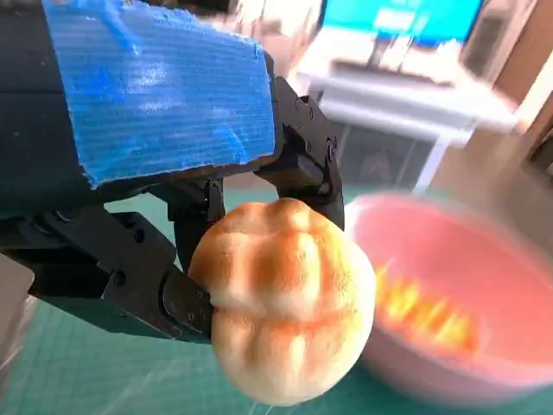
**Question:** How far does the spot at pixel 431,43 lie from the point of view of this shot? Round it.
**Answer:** 45 inches.

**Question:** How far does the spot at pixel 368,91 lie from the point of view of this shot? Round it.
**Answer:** 41 inches.

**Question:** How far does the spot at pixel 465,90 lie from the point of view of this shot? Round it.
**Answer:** 46 inches.

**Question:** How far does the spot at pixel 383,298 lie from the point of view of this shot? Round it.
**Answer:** 13 inches.

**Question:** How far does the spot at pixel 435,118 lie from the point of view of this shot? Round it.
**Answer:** 42 inches.

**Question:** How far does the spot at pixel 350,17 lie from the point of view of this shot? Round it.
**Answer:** 43 inches.

